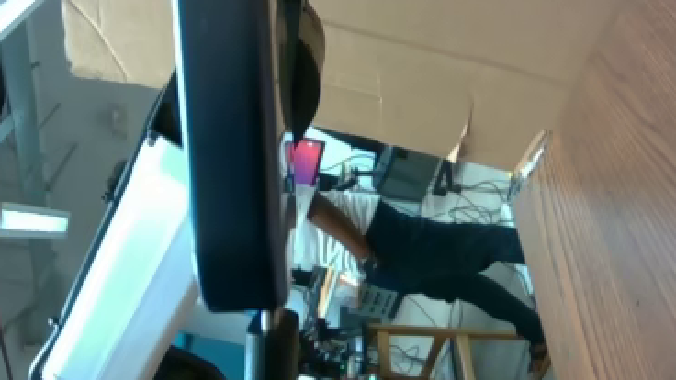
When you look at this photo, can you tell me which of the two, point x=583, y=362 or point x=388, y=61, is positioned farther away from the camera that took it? point x=388, y=61
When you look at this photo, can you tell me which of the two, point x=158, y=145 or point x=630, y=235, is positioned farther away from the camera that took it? point x=630, y=235
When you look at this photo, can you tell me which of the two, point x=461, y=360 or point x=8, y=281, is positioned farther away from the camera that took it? point x=8, y=281
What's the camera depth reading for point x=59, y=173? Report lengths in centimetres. 483.1
